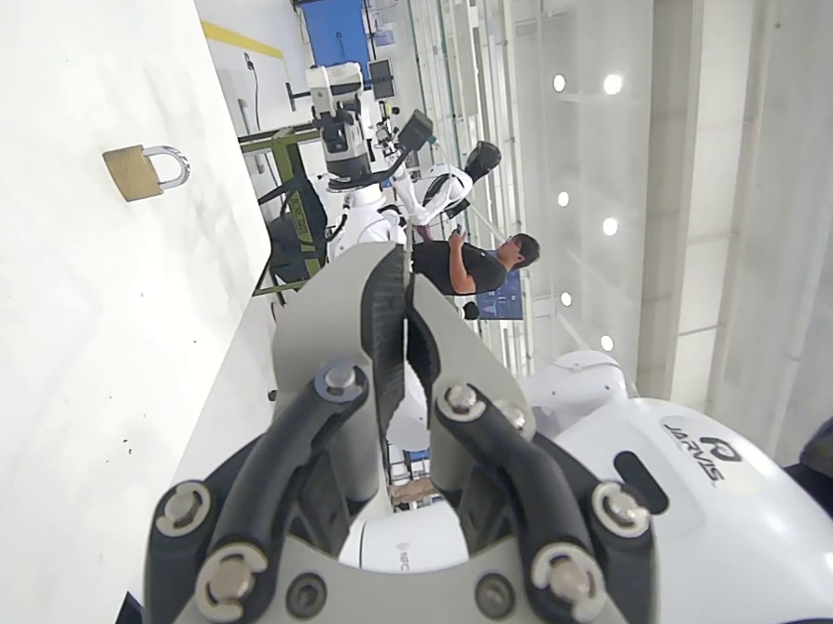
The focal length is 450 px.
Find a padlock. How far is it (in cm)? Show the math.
Location: (130, 166)
Opposite edges: (142, 147), (154, 196)
Size in pixels = sqrt((154 - 142)^2 + (196 - 147)^2) = 50 px
Real size: about 4.2 cm
Distance = focal length * real size / size in pixels = 450 * 4.2 / 50 = 37.8 cm
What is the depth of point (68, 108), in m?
0.329
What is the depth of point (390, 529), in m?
0.437
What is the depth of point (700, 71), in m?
3.069
